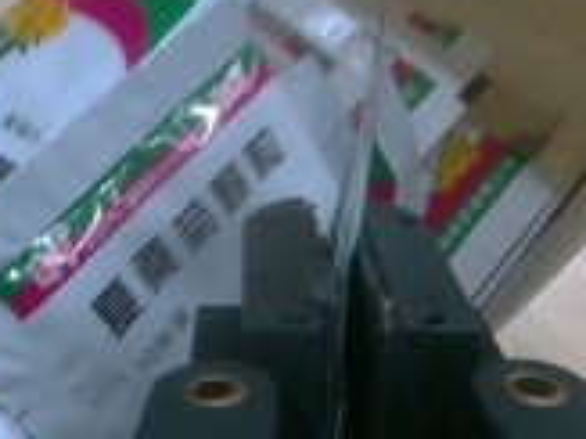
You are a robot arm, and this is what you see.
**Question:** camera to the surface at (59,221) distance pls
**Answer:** roughly 11.2 centimeters

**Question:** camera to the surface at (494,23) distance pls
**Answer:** roughly 21.4 centimeters

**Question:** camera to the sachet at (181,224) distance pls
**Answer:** roughly 12.3 centimeters

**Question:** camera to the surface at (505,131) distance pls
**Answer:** roughly 21.1 centimeters

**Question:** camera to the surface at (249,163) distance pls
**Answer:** roughly 13.1 centimeters

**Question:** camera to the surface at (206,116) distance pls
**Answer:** roughly 12.7 centimeters

